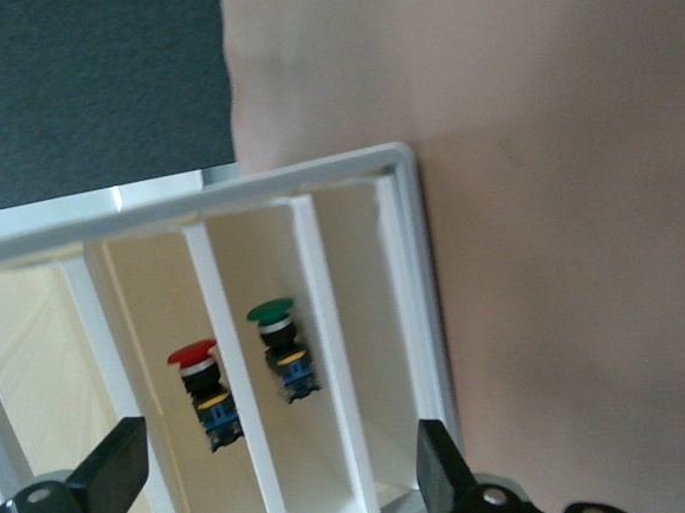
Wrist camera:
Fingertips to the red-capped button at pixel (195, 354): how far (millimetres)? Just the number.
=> 196
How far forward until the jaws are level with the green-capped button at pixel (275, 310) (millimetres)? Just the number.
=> 193
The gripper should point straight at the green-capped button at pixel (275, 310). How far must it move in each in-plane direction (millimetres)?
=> left: 18 and up: 15
